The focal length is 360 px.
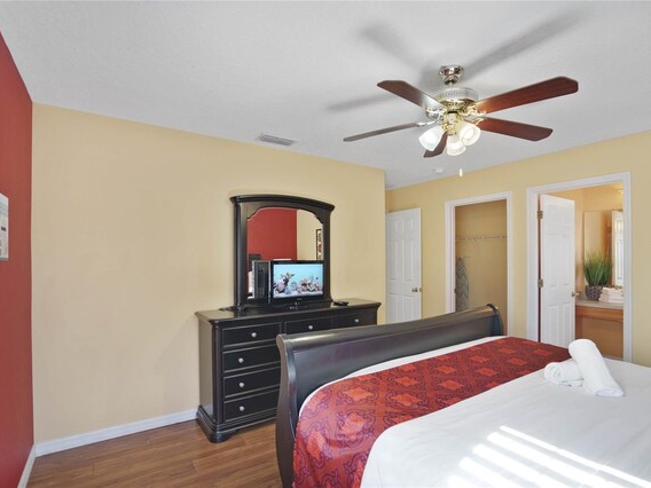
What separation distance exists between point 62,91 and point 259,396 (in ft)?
8.51

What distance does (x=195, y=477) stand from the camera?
7.41 ft

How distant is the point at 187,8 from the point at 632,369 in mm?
2939

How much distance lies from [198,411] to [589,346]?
285cm

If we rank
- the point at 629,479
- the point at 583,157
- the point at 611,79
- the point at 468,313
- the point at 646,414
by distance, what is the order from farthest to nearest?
the point at 583,157 > the point at 468,313 > the point at 611,79 > the point at 646,414 > the point at 629,479

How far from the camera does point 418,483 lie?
44.1 inches

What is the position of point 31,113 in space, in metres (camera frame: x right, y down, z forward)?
(-2.02, -0.89, 2.49)

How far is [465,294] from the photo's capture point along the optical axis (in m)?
5.37

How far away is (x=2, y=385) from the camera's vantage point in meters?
1.74

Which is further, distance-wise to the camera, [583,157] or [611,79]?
[583,157]

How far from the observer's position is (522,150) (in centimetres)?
363

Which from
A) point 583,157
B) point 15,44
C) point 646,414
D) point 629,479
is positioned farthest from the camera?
point 583,157

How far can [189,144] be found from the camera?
314cm

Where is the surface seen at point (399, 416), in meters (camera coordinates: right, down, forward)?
(0.30, 0.69, 1.44)

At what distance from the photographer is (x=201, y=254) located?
317 centimetres

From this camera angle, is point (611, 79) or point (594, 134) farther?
point (594, 134)

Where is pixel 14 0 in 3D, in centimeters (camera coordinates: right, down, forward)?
(-134, -105, 156)

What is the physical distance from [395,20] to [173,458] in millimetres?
2959

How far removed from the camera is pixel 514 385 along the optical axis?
1756 millimetres

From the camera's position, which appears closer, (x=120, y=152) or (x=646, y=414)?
(x=646, y=414)

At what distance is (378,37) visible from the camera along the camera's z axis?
1782mm

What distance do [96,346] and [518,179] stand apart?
14.2 feet

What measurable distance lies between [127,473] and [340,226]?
2838 mm
